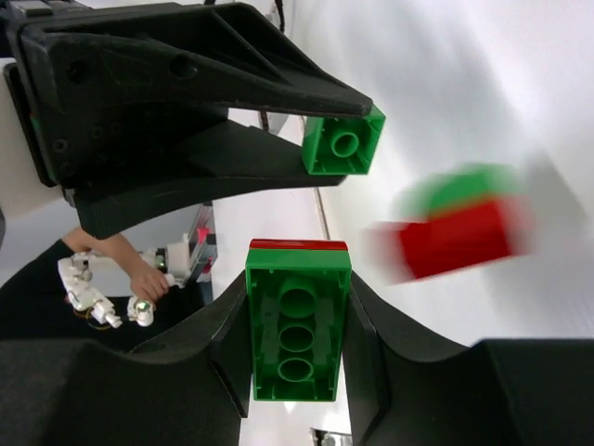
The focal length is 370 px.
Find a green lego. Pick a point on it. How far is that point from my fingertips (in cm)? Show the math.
Where the fingertips would meet: pixel (296, 280), depth ≈ 14.9 cm
Green lego: pixel (339, 146), depth ≈ 17.3 cm
Ahead = object depth − fingertip depth = 17.3 − 14.9 = 2.4 cm
Right of the fingertips ≈ 2.0 cm
Down from the fingertips ≈ -6.0 cm
Total distance = √(ahead² + right² + down²) = √(2.4² + 2.0² + (-6.0)²) = 6.8 cm
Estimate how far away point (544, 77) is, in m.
0.21
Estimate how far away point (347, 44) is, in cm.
39.5
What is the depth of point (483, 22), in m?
0.25
